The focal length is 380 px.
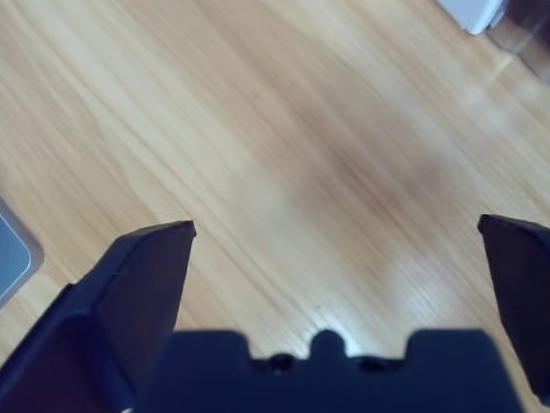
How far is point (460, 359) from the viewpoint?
48mm

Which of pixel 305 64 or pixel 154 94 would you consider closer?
pixel 305 64

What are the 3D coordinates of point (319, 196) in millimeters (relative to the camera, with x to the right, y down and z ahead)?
(26, -5, 217)

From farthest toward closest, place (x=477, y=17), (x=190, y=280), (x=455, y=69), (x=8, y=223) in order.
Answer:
(x=8, y=223) → (x=190, y=280) → (x=455, y=69) → (x=477, y=17)

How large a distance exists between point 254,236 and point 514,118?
6.19 inches

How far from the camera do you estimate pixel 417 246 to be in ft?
0.667

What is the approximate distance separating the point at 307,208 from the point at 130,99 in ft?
0.406

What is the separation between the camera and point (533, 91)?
19.2 cm

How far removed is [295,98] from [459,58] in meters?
0.091

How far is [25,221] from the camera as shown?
26.1 cm

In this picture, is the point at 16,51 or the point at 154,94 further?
the point at 16,51

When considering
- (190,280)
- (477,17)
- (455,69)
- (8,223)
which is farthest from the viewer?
(8,223)

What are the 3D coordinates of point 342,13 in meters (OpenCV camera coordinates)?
(0.038, -0.106, 0.217)

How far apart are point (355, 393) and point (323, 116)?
0.188 metres

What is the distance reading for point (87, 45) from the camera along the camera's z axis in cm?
25.3

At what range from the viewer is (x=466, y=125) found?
0.199 m

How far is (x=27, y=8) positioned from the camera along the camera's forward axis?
0.864 ft

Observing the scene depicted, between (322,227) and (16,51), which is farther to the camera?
(16,51)

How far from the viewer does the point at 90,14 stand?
25.3 centimetres

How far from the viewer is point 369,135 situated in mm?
212

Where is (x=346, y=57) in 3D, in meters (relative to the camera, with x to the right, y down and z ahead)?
(0.040, -0.082, 0.216)

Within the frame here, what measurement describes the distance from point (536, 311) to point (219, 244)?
0.578 ft

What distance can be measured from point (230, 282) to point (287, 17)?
6.09 inches
